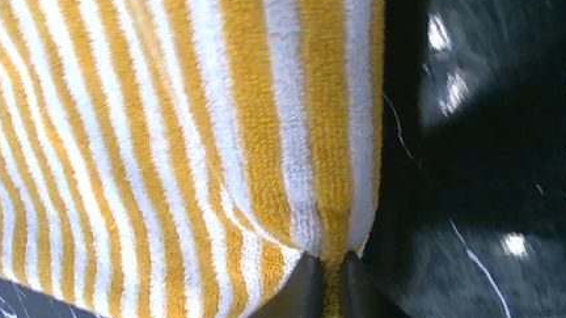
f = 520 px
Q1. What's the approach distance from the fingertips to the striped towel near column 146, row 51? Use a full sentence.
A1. Counting only the direction the gripper points, the striped towel near column 146, row 51 is ahead of the jaw tips by 0.048 metres.

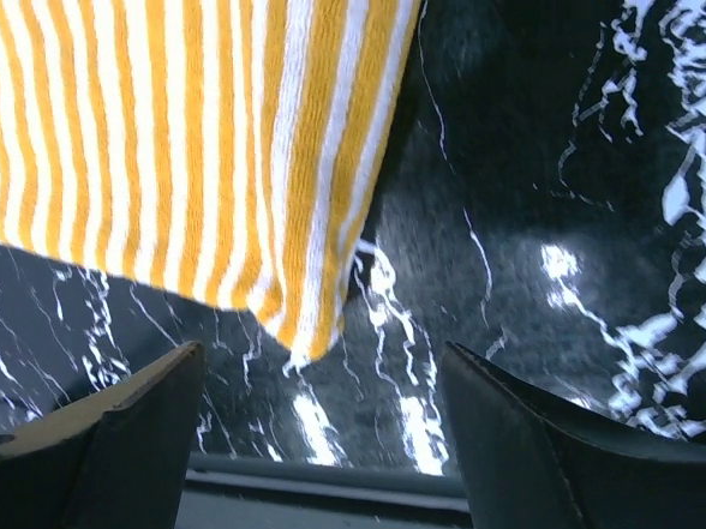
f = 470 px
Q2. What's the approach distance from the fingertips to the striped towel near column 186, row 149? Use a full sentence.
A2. Counting only the direction the gripper points, the striped towel near column 186, row 149 is ahead of the jaw tips by 0.093 metres.

